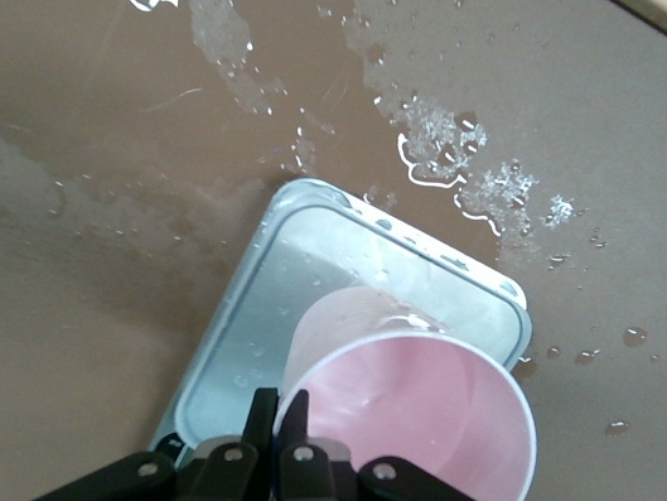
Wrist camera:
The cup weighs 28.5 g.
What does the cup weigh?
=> 28.5 g
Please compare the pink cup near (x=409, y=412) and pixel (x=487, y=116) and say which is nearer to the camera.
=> The pink cup near (x=409, y=412).
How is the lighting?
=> The scene is fairly evenly lit, with bright reflections on the wet spots.
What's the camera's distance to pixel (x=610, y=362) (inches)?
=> 11.6 in.
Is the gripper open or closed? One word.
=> Closed
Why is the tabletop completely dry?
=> It isn't dry; there are water droplets and wet patches on it.
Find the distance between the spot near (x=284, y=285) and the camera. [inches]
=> 9.0 in.
